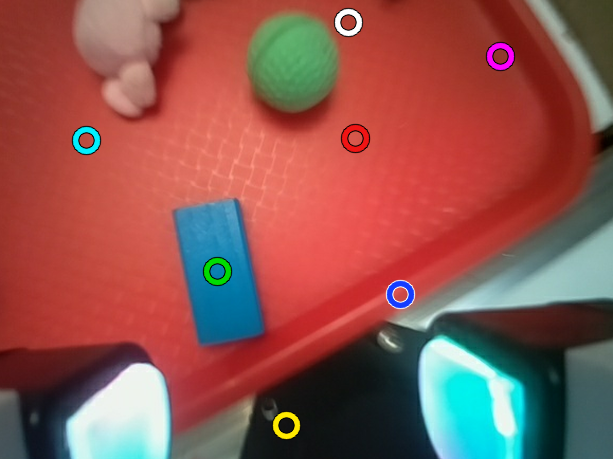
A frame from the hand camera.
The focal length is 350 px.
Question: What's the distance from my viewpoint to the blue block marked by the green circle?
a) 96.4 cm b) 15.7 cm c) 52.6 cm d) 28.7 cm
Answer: b) 15.7 cm

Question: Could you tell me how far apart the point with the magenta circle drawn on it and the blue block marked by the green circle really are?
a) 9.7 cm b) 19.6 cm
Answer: b) 19.6 cm

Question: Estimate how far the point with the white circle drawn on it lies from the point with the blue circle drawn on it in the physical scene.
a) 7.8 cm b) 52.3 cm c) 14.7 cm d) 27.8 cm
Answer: c) 14.7 cm

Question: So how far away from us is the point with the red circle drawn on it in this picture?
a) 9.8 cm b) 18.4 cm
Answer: b) 18.4 cm

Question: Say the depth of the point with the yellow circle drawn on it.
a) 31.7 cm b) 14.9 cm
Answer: b) 14.9 cm

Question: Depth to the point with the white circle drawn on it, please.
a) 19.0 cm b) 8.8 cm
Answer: a) 19.0 cm

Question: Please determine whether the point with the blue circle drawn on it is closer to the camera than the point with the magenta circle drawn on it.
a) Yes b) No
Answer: a) Yes

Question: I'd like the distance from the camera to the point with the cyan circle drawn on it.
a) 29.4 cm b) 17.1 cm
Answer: b) 17.1 cm

